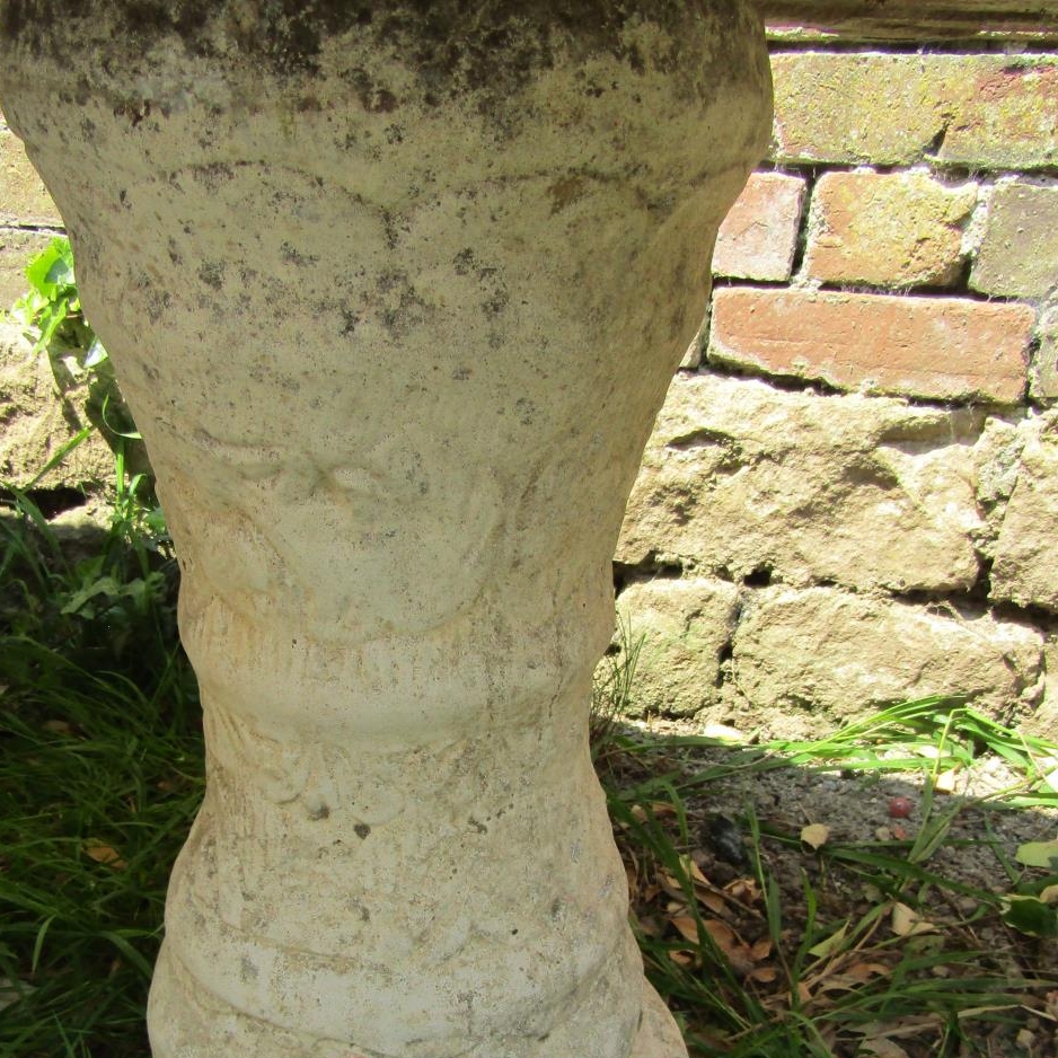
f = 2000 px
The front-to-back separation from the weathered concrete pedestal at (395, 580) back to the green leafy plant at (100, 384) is 0.54 metres.
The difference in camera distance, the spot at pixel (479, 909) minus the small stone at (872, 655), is -0.45 metres.
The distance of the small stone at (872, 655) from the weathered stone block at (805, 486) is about 0.13 metres.
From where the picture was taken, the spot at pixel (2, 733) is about 1.37 metres away.
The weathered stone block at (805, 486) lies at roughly 1.38 metres from the camera.
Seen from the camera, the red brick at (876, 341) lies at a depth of 1.34 metres.
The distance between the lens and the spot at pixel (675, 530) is 1.42 metres.
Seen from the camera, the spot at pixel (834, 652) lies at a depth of 1.43 metres.
